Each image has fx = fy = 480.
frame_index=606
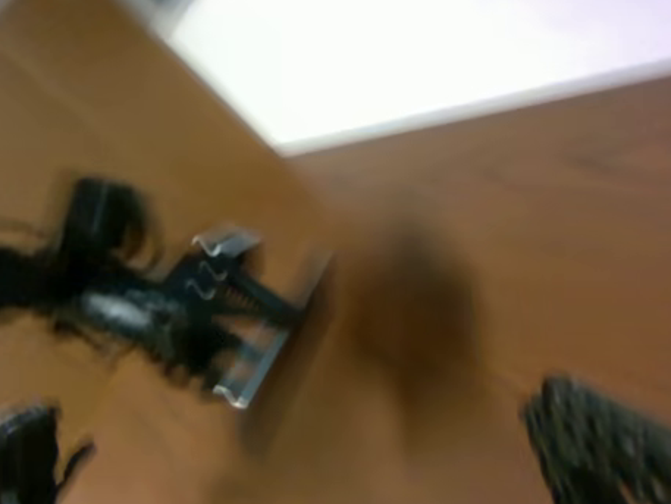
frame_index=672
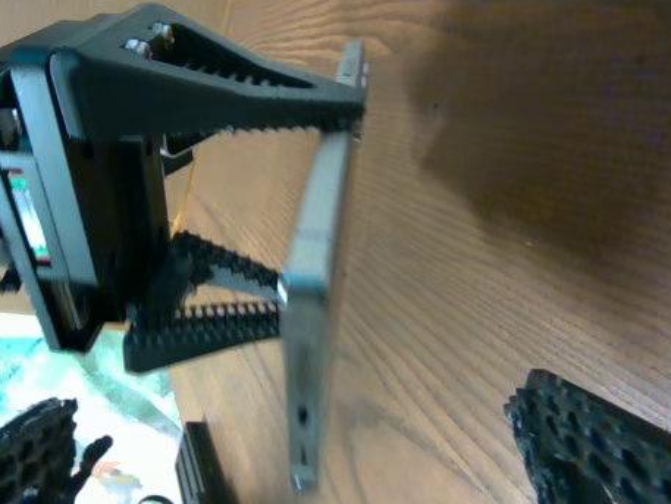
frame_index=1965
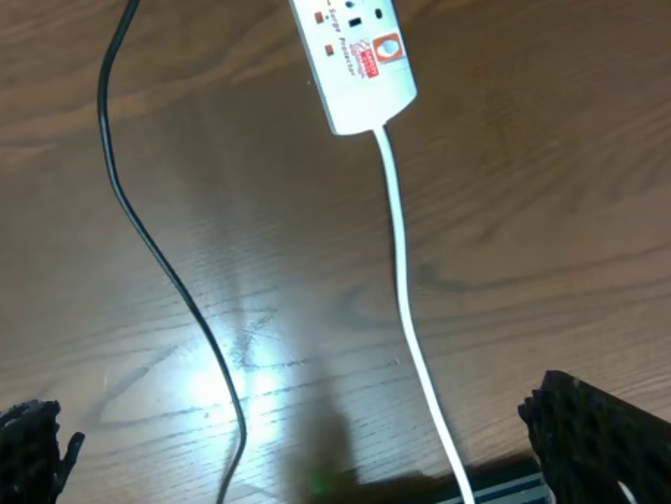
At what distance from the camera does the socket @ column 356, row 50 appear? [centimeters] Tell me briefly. Depth: 33.3 cm.
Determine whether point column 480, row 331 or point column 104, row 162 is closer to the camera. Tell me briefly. Point column 104, row 162 is closer to the camera.
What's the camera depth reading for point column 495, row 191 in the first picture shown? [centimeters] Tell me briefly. About 51.8 cm from the camera.
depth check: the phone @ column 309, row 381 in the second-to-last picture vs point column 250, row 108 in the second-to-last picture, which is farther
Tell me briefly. Point column 250, row 108 in the second-to-last picture is the farther one.
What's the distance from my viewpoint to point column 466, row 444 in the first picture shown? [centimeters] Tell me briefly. Approximately 36.4 cm.
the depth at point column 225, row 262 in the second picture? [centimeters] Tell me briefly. 19.5 cm.
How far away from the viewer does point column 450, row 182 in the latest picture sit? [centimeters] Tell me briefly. I'd estimate 38.9 cm.
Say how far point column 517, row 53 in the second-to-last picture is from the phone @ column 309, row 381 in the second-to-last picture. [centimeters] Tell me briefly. My estimate is 18.5 cm.
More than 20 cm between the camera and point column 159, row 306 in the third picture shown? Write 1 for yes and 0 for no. 1
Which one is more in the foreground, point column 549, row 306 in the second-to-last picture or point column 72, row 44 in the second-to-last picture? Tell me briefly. Point column 72, row 44 in the second-to-last picture sits closer.
